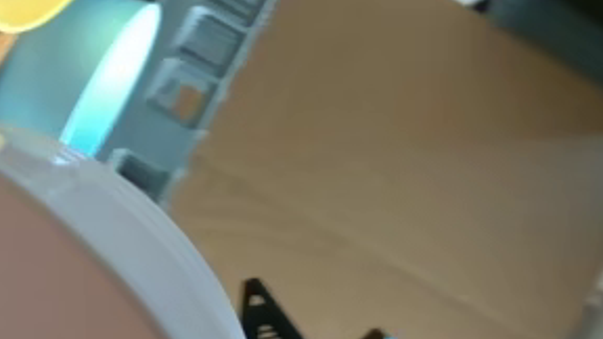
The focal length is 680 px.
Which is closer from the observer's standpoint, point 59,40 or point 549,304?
point 59,40

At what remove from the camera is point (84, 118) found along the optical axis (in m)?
0.417

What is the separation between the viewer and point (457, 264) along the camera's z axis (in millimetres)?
1116

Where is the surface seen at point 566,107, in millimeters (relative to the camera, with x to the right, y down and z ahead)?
(420, -95, 1130)

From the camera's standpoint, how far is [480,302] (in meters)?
1.126

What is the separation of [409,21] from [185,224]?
464mm

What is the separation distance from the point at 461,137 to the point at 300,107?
261 mm

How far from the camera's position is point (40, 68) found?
32.1cm

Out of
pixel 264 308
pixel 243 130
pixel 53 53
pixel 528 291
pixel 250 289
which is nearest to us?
pixel 53 53

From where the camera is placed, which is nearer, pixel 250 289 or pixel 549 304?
pixel 250 289

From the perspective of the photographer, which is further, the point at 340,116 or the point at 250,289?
the point at 340,116

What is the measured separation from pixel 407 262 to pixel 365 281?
7.4 centimetres

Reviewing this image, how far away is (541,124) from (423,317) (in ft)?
1.182

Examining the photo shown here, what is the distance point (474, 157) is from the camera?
3.644ft

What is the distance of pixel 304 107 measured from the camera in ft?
3.492

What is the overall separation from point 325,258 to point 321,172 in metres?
0.136

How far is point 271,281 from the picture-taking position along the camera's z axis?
1068 millimetres

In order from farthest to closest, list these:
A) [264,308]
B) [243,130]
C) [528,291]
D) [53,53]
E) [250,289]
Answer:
1. [528,291]
2. [243,130]
3. [250,289]
4. [264,308]
5. [53,53]

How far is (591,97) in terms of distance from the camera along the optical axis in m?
1.136

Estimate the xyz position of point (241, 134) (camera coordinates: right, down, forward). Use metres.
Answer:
(-0.093, -0.051, 1.051)

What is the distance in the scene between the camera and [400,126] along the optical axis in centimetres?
109.0

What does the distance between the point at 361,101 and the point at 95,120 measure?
27.43 inches

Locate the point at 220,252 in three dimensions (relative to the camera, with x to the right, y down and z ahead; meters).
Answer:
(-0.127, 0.130, 1.055)
